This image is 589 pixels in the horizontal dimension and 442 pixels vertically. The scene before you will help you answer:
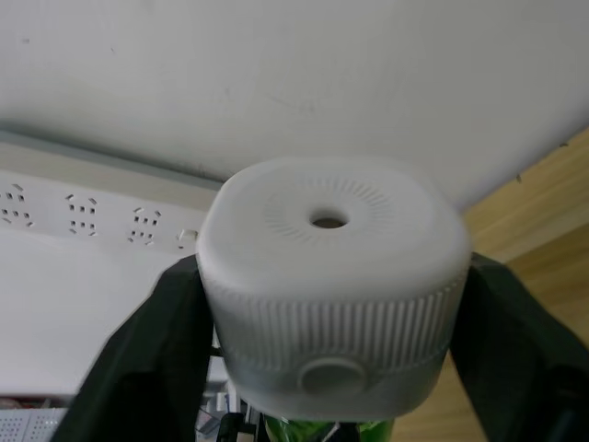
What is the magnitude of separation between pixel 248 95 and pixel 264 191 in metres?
0.17

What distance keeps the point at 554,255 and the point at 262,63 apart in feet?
0.70

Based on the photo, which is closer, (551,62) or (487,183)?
(551,62)

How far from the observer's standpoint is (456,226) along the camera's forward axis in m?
0.07

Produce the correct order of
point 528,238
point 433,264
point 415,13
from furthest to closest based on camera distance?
point 528,238 → point 415,13 → point 433,264

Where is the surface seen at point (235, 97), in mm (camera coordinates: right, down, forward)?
(-39, -83, 234)

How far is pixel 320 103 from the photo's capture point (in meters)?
0.24

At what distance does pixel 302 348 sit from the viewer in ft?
0.22

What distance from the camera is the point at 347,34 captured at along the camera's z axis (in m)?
0.20

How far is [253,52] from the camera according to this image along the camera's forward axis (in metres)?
0.21

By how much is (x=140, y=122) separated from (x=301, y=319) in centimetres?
22.7

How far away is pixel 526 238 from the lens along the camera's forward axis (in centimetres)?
23.7

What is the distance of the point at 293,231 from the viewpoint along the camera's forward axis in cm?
7.4

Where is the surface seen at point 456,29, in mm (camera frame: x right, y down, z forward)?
(89, -107, 194)

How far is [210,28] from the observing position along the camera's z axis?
0.20 meters

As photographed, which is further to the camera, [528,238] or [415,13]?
[528,238]

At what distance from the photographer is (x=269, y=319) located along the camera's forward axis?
6.5 centimetres

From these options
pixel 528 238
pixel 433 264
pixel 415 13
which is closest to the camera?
pixel 433 264

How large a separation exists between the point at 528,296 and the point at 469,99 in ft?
0.67

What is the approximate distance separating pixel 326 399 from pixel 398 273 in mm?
32

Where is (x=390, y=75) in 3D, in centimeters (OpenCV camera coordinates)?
(5.9, -9.2, 22.0)

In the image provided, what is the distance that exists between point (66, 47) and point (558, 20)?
0.890 feet

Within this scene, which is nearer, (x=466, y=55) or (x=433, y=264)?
(x=433, y=264)
